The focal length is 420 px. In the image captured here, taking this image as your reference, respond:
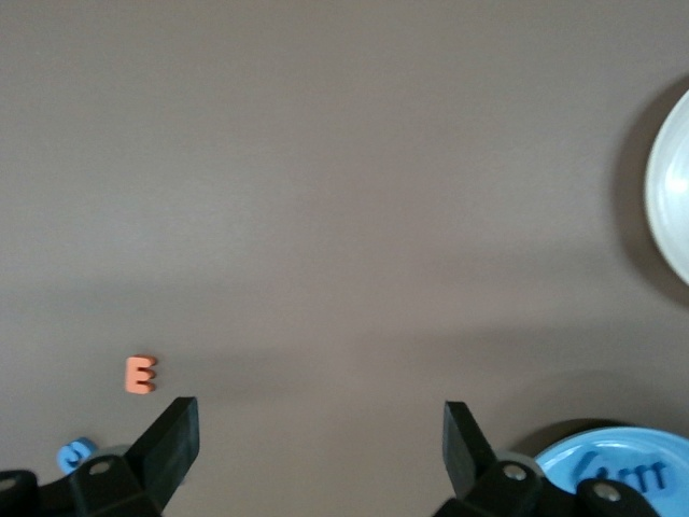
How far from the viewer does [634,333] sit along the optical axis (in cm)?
33.1

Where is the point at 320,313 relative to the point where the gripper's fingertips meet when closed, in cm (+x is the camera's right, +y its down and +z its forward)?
(-1.3, -2.0, 18.5)

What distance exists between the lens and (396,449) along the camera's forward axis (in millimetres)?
351

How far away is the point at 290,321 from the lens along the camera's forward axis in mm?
351

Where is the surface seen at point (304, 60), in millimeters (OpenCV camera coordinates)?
(-36, -165, 338)

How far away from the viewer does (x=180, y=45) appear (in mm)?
345

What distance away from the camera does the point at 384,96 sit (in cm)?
33.5

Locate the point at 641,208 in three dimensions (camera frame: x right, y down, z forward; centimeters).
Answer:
(23.1, -4.3, 32.6)

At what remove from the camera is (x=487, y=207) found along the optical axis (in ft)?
1.096

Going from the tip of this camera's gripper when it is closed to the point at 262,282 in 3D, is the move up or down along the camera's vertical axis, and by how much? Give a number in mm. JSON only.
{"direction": "up", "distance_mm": 46}

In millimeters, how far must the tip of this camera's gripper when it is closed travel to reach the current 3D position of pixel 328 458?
218

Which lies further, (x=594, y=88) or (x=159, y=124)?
(x=159, y=124)

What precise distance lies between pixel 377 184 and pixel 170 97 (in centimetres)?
18.9

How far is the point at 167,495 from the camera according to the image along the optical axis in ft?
0.414

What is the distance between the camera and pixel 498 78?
327 millimetres

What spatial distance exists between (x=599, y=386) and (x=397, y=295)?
0.179 m

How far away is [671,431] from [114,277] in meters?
0.480

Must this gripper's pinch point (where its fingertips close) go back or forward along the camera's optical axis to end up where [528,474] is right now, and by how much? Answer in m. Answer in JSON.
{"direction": "back", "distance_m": 0.062}

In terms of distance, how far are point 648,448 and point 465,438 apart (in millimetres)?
306

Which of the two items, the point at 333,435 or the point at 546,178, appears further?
the point at 333,435

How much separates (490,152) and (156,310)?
0.309m

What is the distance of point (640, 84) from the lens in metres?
0.320

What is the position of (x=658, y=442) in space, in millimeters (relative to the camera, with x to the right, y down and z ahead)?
(242, 139, 322)

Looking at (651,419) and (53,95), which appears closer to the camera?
(651,419)

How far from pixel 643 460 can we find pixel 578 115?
0.915 feet
